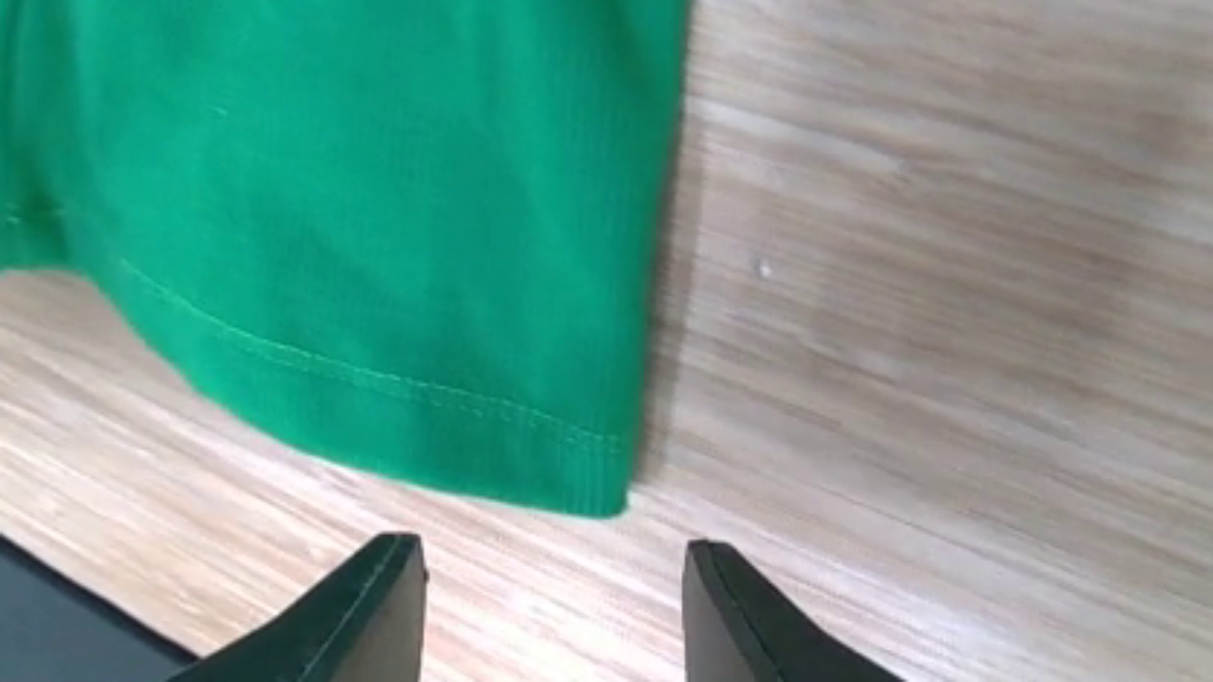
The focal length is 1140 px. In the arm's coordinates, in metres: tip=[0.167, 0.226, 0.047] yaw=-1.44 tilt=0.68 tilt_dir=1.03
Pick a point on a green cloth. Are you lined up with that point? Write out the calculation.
Green cloth: at (303, 13)
Spot straight below the gripper: (674, 448)
Offset right in the picture: about -0.059 m
Offset up in the picture: about 0.061 m
Picture right, in the arm's axes = (cos(yaw), sin(yaw)) = (cos(-1.44), sin(-1.44)) = (0.130, -0.991)
Picture up, in the arm's axes = (-sin(yaw), cos(yaw)) = (0.991, 0.130)
Move = offset right * picture right + offset up * picture up = -0.059 * (0.130, -0.991) + 0.061 * (0.991, 0.130) = (0.053, 0.066) m
Goal = tip + move = (0.167, 0.226) + (0.053, 0.066) = (0.220, 0.292) m
Length of the move = sqrt(0.053^2 + 0.066^2) = 0.085 m
Lined up (within 0.02 m)? 0.085 >= 0.02, so no
